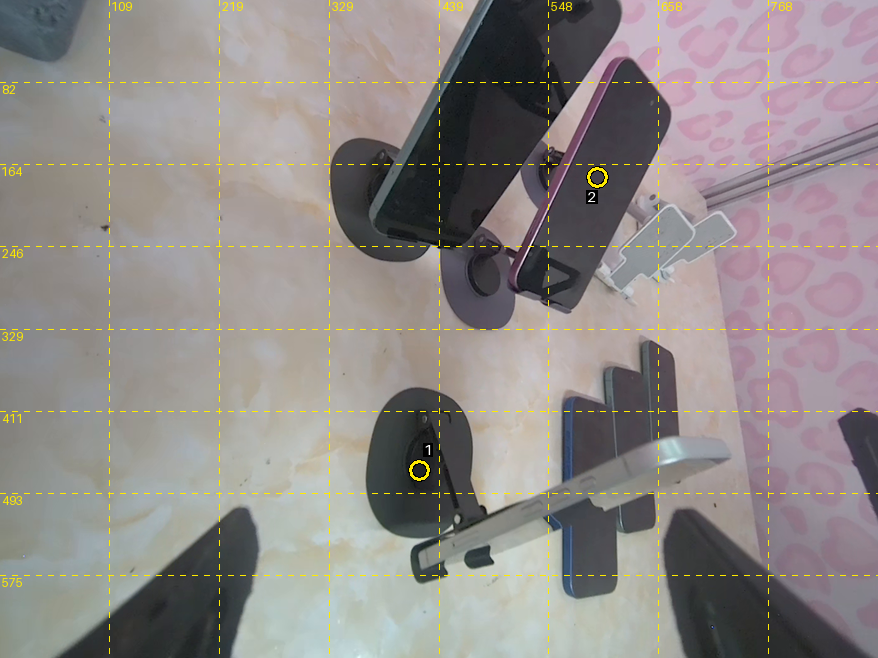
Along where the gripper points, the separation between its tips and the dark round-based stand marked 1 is 0.13 meters.
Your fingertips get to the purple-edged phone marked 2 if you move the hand 0.09 meters to the right, 0.03 meters up and 0.21 meters forward.
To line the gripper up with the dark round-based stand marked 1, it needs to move 0.02 meters to the left.
